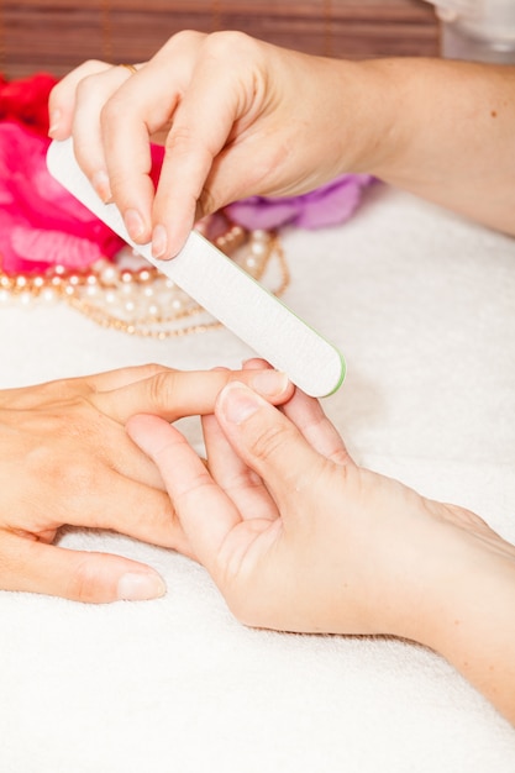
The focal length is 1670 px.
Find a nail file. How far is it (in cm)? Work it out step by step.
Position in the image: (222, 292)
Opposite edges: (47, 156), (341, 383)
Apparent span = √((341 - 47)² + (383 - 156)²) = 371 px
Physical span ≈ 16.0 cm
Distance from the camera = focal length × physical span / apparent span = 1670 × 16.0 / 371 = 72.0 cm
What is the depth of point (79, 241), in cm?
95.6
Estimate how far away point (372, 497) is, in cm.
66.8
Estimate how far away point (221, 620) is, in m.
0.712
